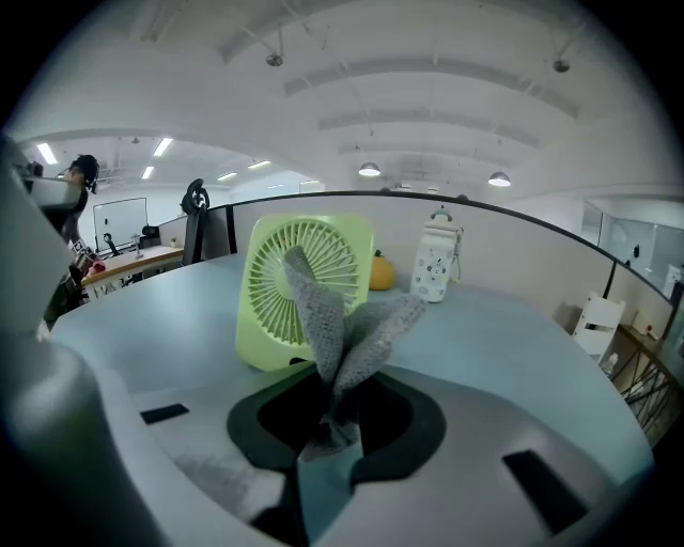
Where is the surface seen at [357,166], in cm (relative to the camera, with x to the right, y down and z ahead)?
(55.7, -388.6, 490.2)

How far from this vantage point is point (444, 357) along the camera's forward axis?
178 millimetres

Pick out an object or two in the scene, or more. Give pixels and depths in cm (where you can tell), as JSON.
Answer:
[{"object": "fan", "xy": [270, 286], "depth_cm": 14.4}, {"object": "grey knitted cloth", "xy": [339, 333]}]

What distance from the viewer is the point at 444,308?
0.291 metres

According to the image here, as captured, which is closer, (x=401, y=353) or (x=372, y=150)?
(x=401, y=353)

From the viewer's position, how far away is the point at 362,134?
10.823 feet

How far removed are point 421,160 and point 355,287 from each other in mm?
5824

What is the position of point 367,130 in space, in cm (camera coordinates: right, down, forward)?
(64.0, -366.9, 315.3)

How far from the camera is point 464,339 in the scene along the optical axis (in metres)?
0.208

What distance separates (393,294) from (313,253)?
26.0cm

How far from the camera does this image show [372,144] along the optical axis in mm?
3718

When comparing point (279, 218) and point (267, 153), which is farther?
point (267, 153)

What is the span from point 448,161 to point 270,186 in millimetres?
5698

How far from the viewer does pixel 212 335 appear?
188 mm

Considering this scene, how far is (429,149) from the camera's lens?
3.462 metres

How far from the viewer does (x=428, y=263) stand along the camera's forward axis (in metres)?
0.288

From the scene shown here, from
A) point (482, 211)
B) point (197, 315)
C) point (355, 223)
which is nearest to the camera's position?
point (355, 223)
